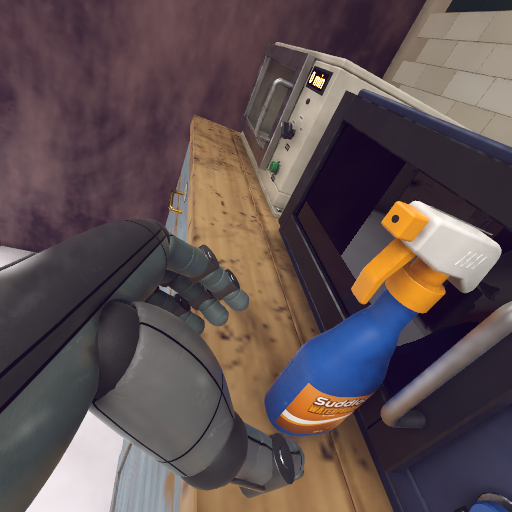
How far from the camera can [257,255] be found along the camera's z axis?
496 mm

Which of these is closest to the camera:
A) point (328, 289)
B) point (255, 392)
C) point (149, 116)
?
point (255, 392)

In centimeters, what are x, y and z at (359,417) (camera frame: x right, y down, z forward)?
(10.7, 16.6, 31.1)

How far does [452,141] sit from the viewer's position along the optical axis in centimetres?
25.8

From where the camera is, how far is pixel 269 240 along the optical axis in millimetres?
554

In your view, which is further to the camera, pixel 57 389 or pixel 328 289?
pixel 328 289

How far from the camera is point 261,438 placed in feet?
0.404

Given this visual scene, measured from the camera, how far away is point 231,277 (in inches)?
8.44

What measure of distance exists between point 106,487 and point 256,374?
921 mm

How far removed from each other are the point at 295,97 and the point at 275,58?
10.09 inches

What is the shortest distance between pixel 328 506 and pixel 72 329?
0.270 meters

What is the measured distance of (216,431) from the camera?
0.095 m

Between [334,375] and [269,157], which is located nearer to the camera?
[334,375]

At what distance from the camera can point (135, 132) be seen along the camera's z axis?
3.968 ft

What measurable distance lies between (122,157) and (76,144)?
171 millimetres

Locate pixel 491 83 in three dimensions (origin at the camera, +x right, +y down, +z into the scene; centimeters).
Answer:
(62.3, -45.6, 79.8)

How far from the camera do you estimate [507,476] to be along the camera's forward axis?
19.1cm

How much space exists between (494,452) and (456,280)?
115 millimetres

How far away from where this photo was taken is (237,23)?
41.39 inches

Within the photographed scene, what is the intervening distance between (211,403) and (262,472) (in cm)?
5.2

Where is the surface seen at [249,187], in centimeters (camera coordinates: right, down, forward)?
(-1.6, -16.5, 72.7)

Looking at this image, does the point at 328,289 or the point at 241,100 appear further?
the point at 241,100

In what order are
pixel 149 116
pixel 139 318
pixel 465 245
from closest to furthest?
pixel 139 318
pixel 465 245
pixel 149 116
